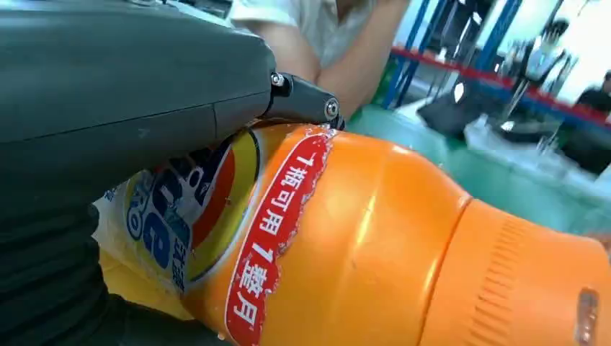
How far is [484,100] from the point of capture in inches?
28.49

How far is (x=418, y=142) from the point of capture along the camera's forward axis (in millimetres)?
639

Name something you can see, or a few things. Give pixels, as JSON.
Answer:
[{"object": "bottle", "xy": [375, 245]}]
